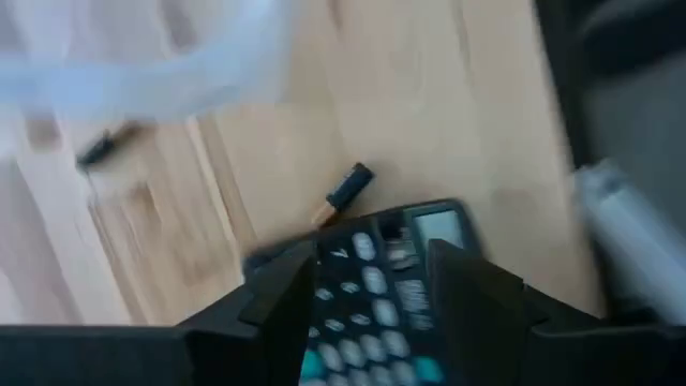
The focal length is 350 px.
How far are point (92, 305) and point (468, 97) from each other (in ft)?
0.98

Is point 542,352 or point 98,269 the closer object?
point 542,352

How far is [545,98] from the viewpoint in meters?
0.24

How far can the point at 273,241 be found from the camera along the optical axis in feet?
0.79

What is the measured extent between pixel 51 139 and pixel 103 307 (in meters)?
0.12

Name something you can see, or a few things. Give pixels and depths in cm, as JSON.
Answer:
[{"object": "brown battery", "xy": [345, 190], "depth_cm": 22.9}]

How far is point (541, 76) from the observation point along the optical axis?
0.779 feet

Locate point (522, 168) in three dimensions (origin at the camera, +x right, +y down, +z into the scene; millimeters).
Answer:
(125, -19, 245)

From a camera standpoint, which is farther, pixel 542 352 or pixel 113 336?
pixel 542 352

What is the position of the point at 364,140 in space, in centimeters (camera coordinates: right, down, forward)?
(1.3, -3.7, 23.7)

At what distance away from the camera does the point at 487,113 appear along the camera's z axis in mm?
239

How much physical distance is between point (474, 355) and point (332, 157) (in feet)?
0.58

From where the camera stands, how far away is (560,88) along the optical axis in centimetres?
23.8

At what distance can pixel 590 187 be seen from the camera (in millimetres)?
235

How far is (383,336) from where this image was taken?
0.730 feet

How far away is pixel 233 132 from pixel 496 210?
191 mm

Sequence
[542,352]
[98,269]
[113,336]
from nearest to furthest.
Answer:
[113,336]
[542,352]
[98,269]

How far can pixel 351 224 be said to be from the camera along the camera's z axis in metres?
0.22
